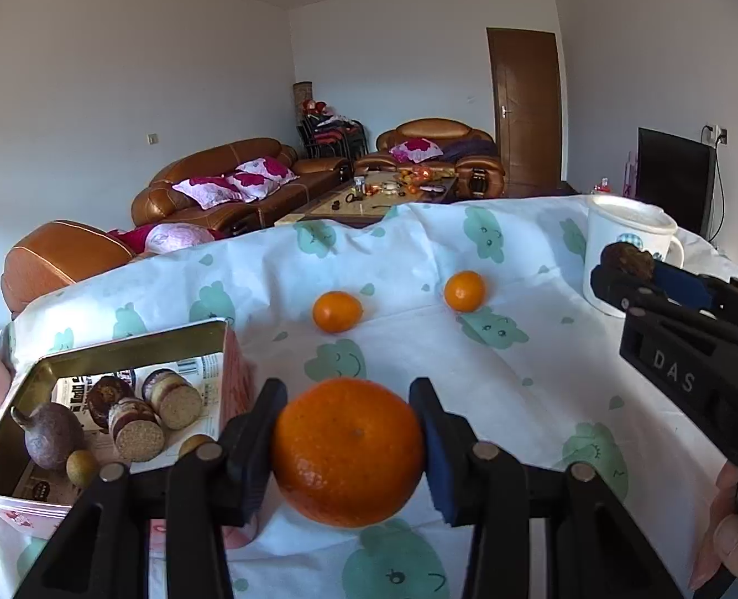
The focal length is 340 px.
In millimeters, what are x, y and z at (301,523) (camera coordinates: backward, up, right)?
(-137, -109, -31)

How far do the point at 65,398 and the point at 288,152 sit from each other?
3778 mm

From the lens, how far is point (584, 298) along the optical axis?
0.291 m

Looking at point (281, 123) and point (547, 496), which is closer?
point (547, 496)

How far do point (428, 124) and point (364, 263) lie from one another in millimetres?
3878

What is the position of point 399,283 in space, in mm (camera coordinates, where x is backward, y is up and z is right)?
(-310, 15, 28)

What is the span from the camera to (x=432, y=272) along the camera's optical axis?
31.7 cm

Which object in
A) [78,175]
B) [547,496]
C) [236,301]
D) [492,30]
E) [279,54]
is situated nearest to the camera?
[547,496]

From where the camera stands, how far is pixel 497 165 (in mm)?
2986

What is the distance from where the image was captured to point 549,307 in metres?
0.280

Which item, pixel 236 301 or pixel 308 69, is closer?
pixel 236 301

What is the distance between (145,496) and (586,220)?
47.0 cm

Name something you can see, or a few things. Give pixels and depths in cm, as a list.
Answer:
- tin (130, 349): 21.5 cm
- orange (349, 451): 8.0 cm

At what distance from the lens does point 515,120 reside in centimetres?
353.3

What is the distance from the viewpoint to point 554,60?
2946mm

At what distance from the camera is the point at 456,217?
33.5 centimetres

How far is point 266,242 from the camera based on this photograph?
1.002 feet

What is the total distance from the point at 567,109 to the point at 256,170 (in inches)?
147.59
